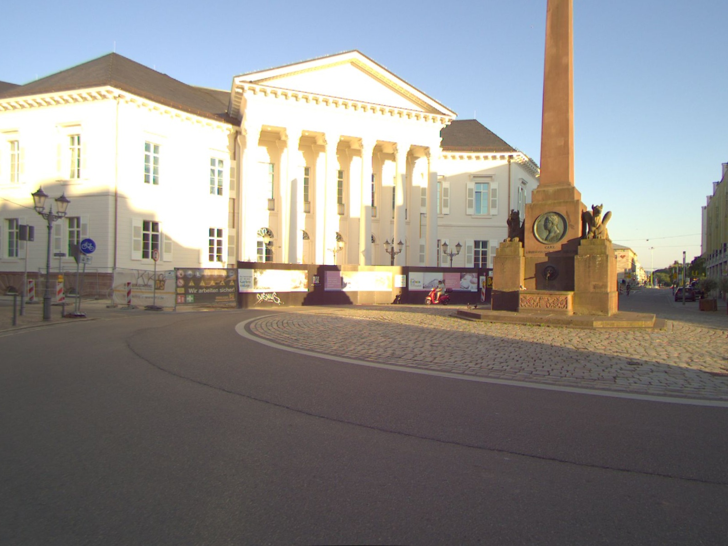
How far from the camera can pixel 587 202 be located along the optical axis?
48.9ft

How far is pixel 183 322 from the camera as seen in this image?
46.7 ft

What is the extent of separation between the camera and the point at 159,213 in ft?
104

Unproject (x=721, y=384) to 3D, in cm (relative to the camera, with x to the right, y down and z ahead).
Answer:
(491, 147, 617)

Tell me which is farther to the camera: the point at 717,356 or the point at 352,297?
the point at 352,297

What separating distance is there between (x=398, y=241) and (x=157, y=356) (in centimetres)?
2644

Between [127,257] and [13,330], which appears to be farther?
[127,257]

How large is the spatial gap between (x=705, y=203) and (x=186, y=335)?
73488mm

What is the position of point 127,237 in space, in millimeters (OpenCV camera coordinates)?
(-15881, -2265, 30024)

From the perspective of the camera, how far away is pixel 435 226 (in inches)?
1659

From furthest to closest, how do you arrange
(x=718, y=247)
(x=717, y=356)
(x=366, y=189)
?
(x=718, y=247), (x=366, y=189), (x=717, y=356)

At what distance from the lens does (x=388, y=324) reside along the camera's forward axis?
13.0 metres

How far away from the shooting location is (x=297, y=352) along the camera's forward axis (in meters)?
8.15

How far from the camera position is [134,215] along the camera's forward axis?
30484mm

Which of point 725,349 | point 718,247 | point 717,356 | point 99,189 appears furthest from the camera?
point 718,247

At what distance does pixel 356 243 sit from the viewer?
39073 mm

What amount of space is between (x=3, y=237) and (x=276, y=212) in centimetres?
1908

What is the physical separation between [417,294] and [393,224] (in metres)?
7.26

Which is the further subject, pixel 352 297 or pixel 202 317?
pixel 352 297

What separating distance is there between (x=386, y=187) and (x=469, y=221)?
8.77m

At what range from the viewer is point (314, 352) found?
823 cm

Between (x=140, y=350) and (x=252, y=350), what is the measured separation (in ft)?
7.06

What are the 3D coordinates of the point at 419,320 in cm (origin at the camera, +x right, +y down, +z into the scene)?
(173, 141, 1399)
